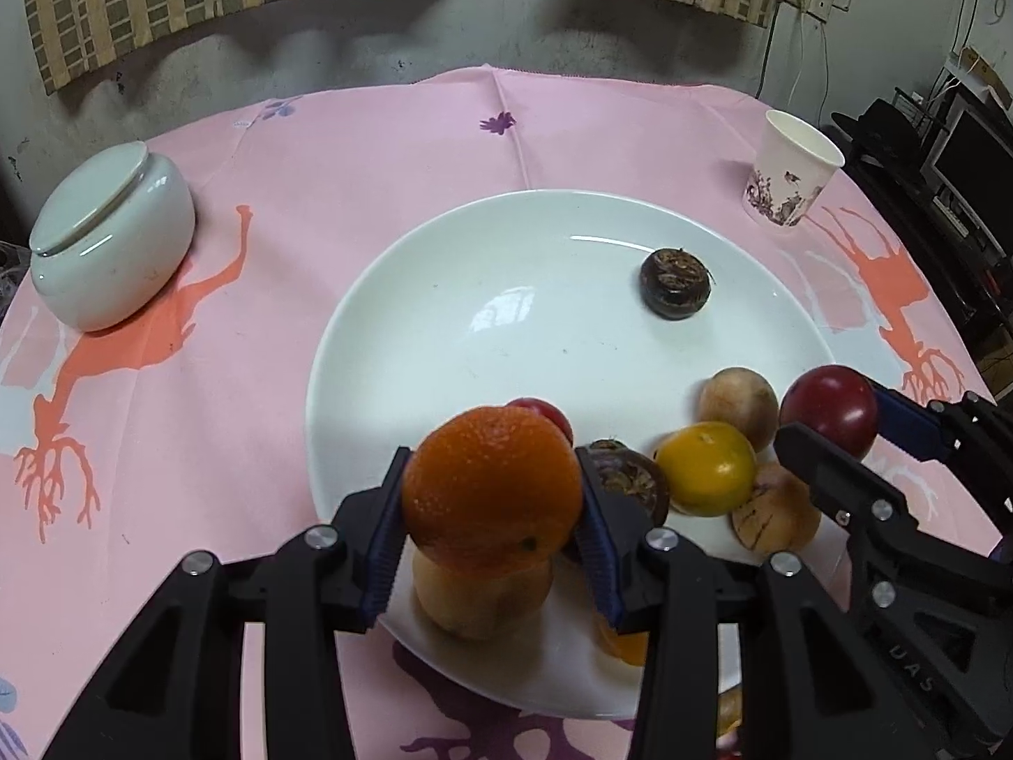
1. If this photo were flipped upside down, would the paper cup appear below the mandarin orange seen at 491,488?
yes
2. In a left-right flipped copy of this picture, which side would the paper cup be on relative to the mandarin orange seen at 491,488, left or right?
left
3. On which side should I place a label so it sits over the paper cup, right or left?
right
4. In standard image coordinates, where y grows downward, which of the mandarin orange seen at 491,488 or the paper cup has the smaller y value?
the paper cup
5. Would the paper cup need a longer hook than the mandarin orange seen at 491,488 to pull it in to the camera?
yes
